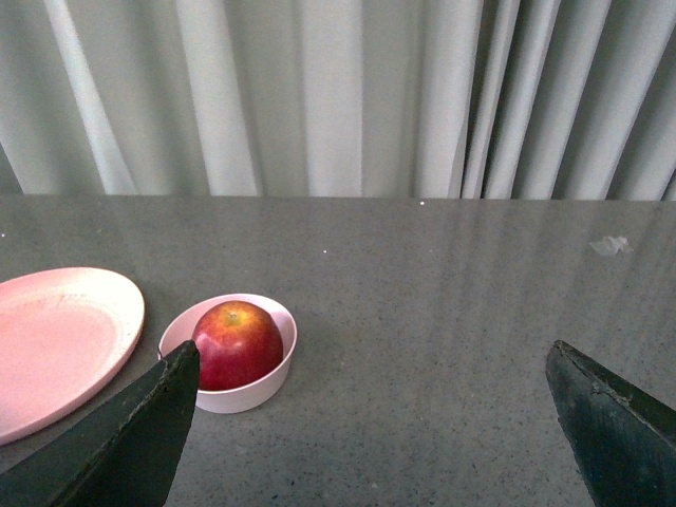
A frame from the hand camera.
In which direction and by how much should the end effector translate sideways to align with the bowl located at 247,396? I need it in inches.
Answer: 3.3 inches left
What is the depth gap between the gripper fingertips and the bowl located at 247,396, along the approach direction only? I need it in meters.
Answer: roughly 0.165 meters
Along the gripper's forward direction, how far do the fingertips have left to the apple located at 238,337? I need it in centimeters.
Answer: roughly 18.3 centimeters
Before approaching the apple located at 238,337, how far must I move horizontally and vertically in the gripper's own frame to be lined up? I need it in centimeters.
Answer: 8.9 centimeters left and 15.3 centimeters down
